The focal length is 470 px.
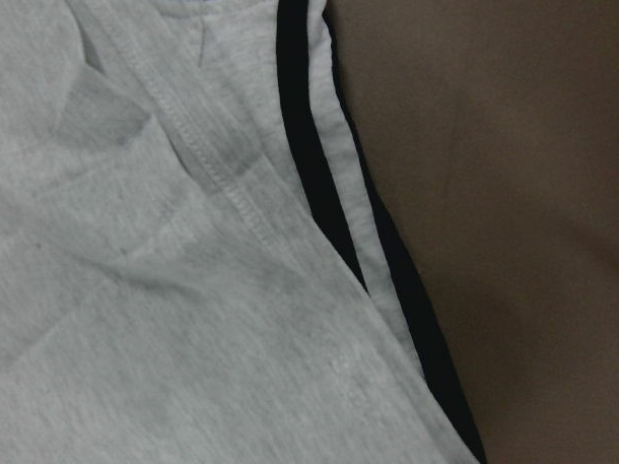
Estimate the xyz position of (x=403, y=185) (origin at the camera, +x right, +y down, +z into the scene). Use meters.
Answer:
(0.034, -0.017, 0.172)

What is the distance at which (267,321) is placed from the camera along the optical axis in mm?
179

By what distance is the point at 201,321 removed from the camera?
0.184m

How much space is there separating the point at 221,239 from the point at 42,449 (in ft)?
0.388

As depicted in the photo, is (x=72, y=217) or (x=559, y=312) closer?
(x=559, y=312)

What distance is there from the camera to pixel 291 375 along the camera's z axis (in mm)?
178

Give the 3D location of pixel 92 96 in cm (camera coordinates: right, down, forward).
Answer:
(-8.6, -5.4, 18.7)

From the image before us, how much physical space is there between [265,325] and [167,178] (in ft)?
0.225

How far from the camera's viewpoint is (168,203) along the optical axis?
0.603ft

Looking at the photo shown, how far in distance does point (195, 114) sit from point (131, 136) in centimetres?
2.8

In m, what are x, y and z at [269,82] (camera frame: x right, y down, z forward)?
(-0.015, -0.056, 0.176)

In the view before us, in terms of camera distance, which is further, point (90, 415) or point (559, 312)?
point (90, 415)

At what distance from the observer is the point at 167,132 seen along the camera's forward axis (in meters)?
0.183

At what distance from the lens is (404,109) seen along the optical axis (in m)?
0.171

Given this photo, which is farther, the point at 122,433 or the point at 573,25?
the point at 122,433

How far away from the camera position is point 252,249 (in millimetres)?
180

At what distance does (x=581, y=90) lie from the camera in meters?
0.161

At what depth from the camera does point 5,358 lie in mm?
197

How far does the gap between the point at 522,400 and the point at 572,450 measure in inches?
0.96

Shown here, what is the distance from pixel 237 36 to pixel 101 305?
0.119m

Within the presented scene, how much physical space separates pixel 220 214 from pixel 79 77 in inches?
3.15
